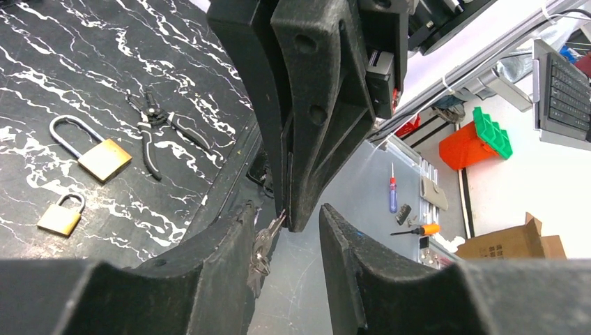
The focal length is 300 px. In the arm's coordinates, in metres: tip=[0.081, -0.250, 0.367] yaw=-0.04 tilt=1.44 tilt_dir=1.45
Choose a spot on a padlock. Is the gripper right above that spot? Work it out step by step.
Padlock: at (105, 160)
Spot straight below the gripper: (143, 296)
Error right in the picture ≈ -0.098 m
Error up in the picture ≈ 0.178 m
Picture right, in the arm's axes = (cos(yaw), sin(yaw)) = (cos(-0.04), sin(-0.04)) = (0.999, -0.040)
Picture up, in the arm's axes = (-sin(yaw), cos(yaw)) = (0.040, 0.999)
Move = error right · picture right + error up · picture up = -0.098 · (0.999, -0.040) + 0.178 · (0.040, 0.999) = (-0.091, 0.182) m
New position = tip + move = (0.081, -0.250) + (-0.091, 0.182) = (-0.010, -0.068) m
Length of the move = √((-0.091)² + 0.182²) = 0.203 m
Lined up (within 0.02 m)? 0.203 ≥ 0.02, so no
